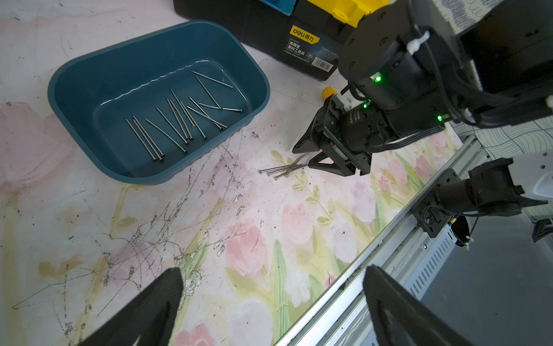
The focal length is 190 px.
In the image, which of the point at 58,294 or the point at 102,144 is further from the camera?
the point at 102,144

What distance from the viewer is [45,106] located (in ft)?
0.834

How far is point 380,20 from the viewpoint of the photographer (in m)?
0.157

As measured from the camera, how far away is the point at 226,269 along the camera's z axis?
0.273 m

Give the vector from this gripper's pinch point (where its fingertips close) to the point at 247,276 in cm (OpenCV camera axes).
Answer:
(-3.7, 9.4, 18.4)

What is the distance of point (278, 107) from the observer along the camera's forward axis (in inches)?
15.07

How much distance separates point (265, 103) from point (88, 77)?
22.2cm

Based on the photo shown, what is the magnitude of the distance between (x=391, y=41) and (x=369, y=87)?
0.107ft

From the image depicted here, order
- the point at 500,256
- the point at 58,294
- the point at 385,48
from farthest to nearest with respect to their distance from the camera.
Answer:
1. the point at 500,256
2. the point at 58,294
3. the point at 385,48

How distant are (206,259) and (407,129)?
0.288 meters

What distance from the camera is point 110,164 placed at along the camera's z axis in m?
0.232

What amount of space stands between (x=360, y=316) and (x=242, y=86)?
16.38 inches

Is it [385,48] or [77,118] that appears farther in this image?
[77,118]

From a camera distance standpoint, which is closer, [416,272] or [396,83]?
[396,83]

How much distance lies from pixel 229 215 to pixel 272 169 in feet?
0.331

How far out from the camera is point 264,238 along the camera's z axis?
302mm

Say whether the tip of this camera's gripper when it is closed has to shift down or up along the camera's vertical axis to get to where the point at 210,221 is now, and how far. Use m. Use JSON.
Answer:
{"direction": "down", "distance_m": 0.022}

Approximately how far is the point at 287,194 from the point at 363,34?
0.232 m

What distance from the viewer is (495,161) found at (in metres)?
0.337

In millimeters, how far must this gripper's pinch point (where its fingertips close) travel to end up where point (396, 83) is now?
167

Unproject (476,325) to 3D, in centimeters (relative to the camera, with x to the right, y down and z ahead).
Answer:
(40.7, 29.2, 38.6)

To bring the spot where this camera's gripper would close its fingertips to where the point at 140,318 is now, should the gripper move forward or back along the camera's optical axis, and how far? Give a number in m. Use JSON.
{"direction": "back", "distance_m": 0.027}

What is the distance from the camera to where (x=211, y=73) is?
34.7cm

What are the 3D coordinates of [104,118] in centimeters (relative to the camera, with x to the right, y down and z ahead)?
(-23.3, -6.4, 26.9)

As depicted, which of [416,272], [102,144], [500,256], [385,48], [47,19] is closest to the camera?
[385,48]

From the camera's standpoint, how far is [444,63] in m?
0.145

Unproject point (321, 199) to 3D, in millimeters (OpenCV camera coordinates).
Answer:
(90, 52, 357)
